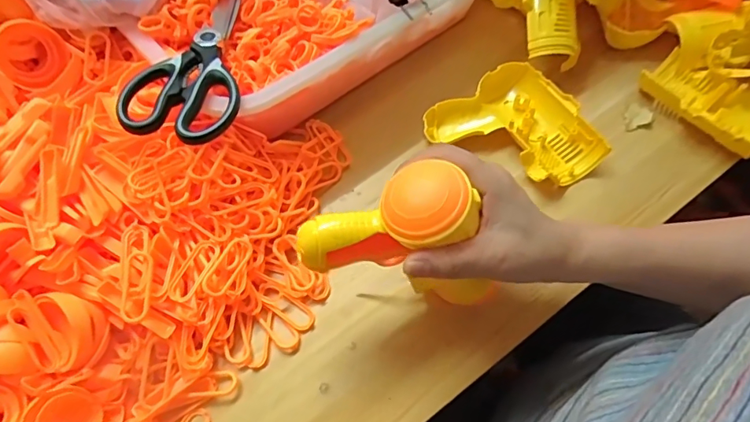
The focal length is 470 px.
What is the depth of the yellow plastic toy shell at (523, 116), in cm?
43.8
